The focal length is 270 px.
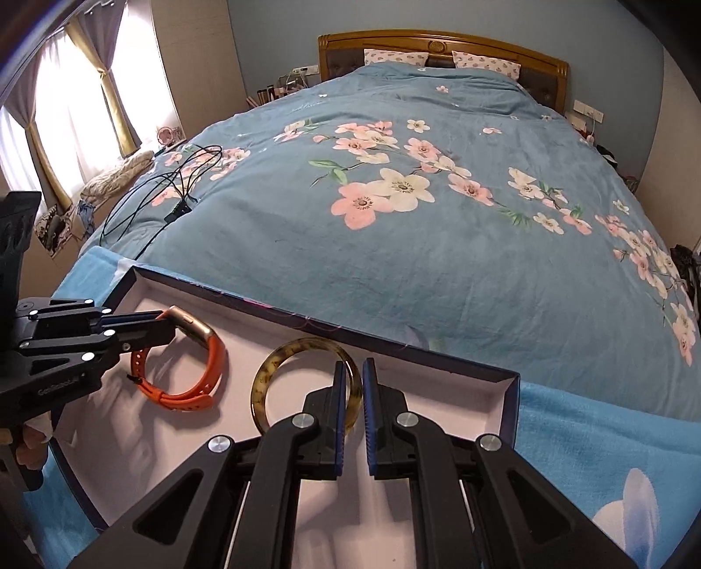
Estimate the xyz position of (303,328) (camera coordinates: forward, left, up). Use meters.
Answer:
(0.142, 0.026, -0.014)

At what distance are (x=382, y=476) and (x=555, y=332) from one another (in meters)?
0.275

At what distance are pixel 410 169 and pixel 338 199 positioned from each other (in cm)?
14.7

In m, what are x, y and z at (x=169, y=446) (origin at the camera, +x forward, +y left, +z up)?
(0.122, 0.115, -0.090)

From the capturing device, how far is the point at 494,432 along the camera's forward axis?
10.8 cm

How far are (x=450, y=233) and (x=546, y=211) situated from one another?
258 mm

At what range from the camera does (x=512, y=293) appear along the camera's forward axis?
10.01 inches

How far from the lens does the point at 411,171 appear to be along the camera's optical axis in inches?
15.08

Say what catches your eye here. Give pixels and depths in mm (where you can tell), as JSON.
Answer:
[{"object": "tortoiseshell bangle", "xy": [267, 372]}, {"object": "watch", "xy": [208, 374], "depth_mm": 136}]

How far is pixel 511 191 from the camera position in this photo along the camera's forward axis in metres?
0.422

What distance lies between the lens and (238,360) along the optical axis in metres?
0.156

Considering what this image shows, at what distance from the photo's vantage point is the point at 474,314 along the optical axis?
26.6 cm

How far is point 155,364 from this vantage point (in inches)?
6.13

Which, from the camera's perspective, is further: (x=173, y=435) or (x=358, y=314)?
(x=358, y=314)

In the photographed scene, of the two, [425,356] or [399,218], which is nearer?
[425,356]

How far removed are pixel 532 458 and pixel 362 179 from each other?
37.4cm

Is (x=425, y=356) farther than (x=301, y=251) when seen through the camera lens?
No

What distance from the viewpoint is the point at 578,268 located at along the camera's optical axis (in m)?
0.278
